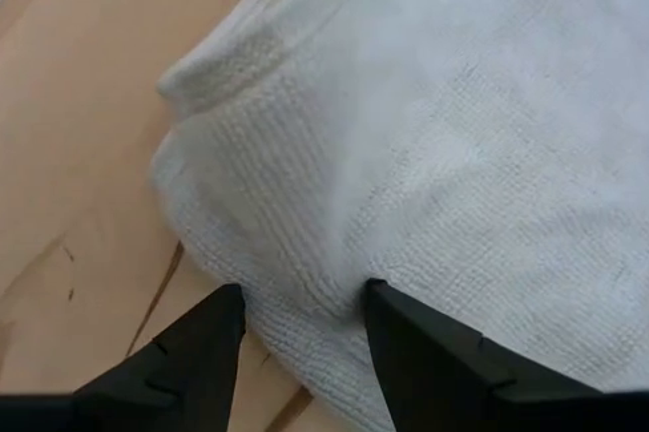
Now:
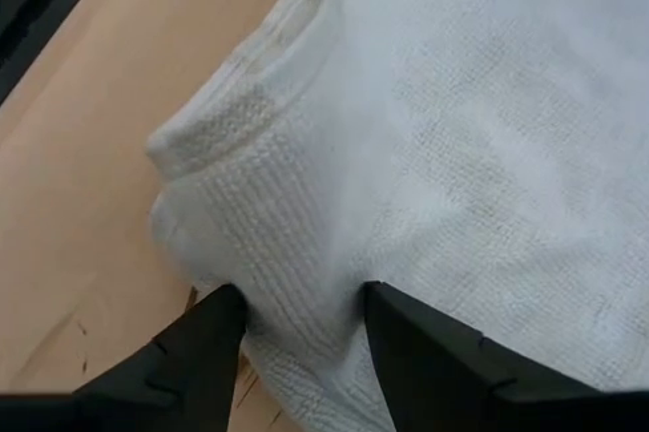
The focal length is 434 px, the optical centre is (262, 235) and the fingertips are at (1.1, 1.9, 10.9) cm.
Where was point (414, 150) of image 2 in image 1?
[445, 96]
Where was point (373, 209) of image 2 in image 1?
[387, 157]
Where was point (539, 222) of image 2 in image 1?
[568, 182]
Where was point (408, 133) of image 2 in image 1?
[441, 78]
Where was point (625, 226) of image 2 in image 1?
out of view
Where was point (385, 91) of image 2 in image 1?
[416, 31]
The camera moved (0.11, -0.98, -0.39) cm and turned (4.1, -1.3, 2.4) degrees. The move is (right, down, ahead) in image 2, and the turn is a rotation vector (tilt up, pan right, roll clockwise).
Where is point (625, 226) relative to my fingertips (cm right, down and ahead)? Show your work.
Same point in image 1: out of view, so can't triangulate
Depth by eye ≈ 12.4 cm
Right of the camera = (x − centre x) × depth / focal length = (625 − 262) × 12.4 / 434 = 10.4 cm
Down from the camera = (y − centre y) × depth / focal length = (226 − 235) × 12.4 / 434 = -0.3 cm
Offset = (right, down, depth) − fingertips = (10.4, -0.3, 12.4) − (1.1, 1.9, 10.9) = (9.3, -2.2, 1.5) cm
Between the fingers? no
